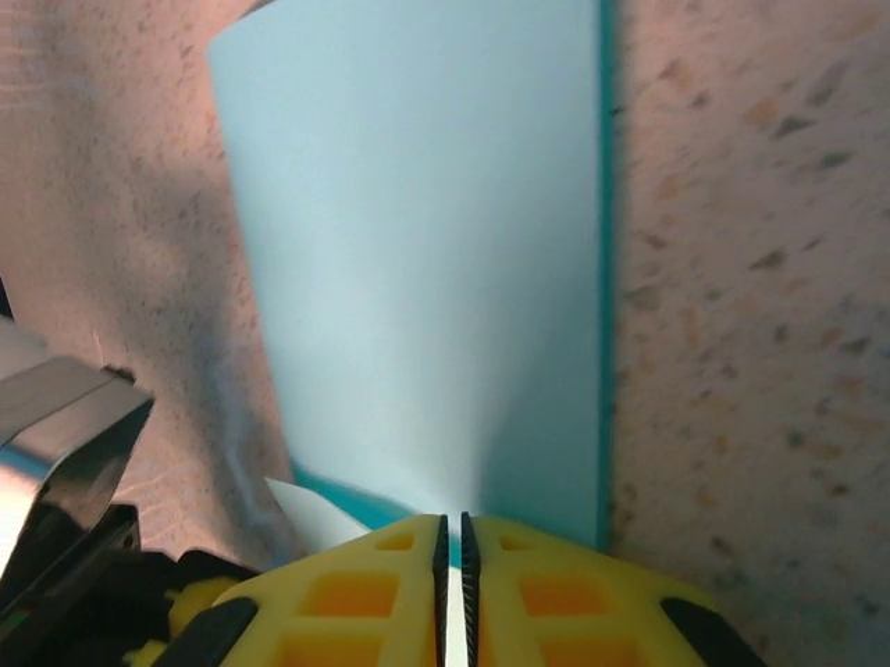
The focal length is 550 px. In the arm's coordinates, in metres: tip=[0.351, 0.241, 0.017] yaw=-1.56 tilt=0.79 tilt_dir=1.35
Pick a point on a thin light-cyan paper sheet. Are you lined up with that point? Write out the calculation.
Thin light-cyan paper sheet: pixel (419, 250)
Where the gripper would land, going straight down: (488, 518)
Error right in the image ≈ -0.013 m
Error up in the image ≈ 0.048 m
Image right, in the arm's axes = (cos(yaw), sin(yaw)) = (cos(-1.56), sin(-1.56)) = (0.011, -1.000)
Image up, in the arm's axes = (-sin(yaw), cos(yaw)) = (1.000, 0.011)
Move = error right · image right + error up · image up = -0.013 · (0.011, -1.000) + 0.048 · (1.000, 0.011) = (0.048, 0.014) m
Goal = tip + move = (0.351, 0.241) + (0.048, 0.014) = (0.399, 0.255) m
Distance to move = √(0.048² + 0.014²) = 0.050 m
Lined up (within 0.02 m)? 0.050 ≥ 0.02, so no
